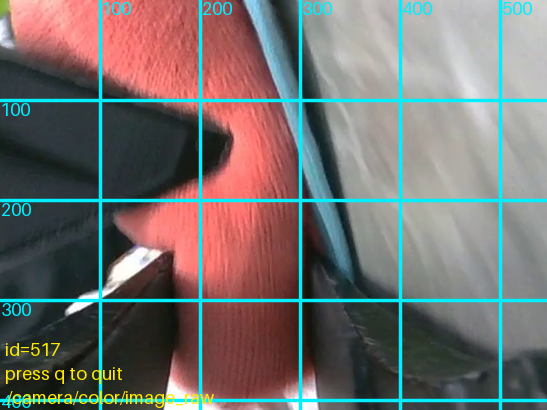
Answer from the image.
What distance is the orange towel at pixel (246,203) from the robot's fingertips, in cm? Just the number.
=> 3.3
